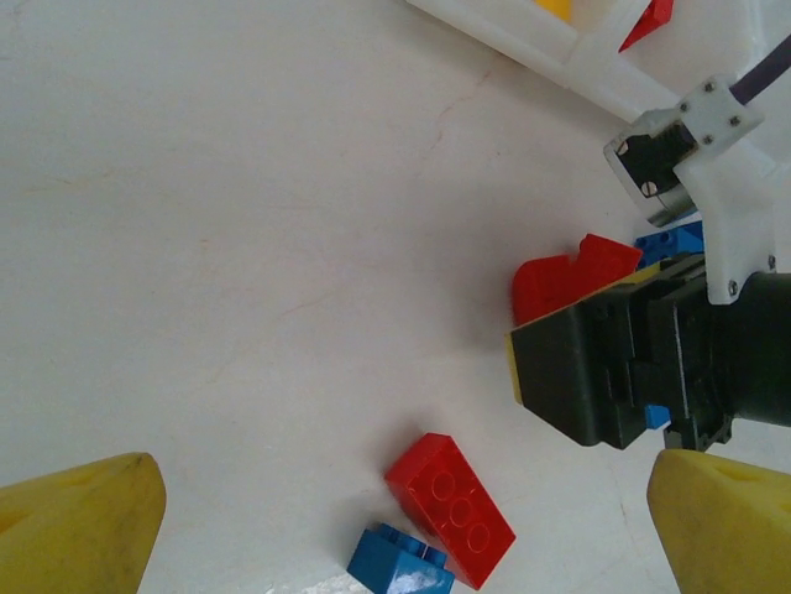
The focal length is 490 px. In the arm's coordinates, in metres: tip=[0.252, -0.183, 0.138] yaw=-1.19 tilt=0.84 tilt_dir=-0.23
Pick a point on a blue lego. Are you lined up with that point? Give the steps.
Blue lego: pixel (391, 562)
Where the gripper would land, going straight down: (240, 436)
Error right in the image ≈ 0.055 m
Error up in the image ≈ -0.049 m
Image right, in the arm's axes = (cos(yaw), sin(yaw)) = (cos(-1.19), sin(-1.19)) = (0.372, -0.928)
Image up, in the arm's axes = (-sin(yaw), cos(yaw)) = (0.928, 0.372)
Move = error right × image right + error up × image up = 0.055 × (0.372, -0.928) + (-0.049) × (0.928, 0.372) = (-0.025, -0.069) m
New position = tip + move = (0.252, -0.183) + (-0.025, -0.069) = (0.227, -0.252) m
Distance to move = √((-0.025)² + (-0.069)²) = 0.073 m
Lined up (within 0.02 m)? 0.073 ≥ 0.02, so no
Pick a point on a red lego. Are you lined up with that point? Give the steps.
Red lego: pixel (433, 482)
Where the gripper would land, going straight down: (240, 436)
Error right in the image ≈ 0.079 m
Error up in the image ≈ -0.021 m
Image right, in the arm's axes = (cos(yaw), sin(yaw)) = (cos(-1.19), sin(-1.19)) = (0.372, -0.928)
Image up, in the arm's axes = (-sin(yaw), cos(yaw)) = (0.928, 0.372)
Move = error right × image right + error up × image up = 0.079 × (0.372, -0.928) + (-0.021) × (0.928, 0.372) = (0.010, -0.081) m
New position = tip + move = (0.252, -0.183) + (0.010, -0.081) = (0.262, -0.264) m
Distance to move = √(0.010² + (-0.081)²) = 0.082 m
Lined up (within 0.02 m)? 0.082 ≥ 0.02, so no
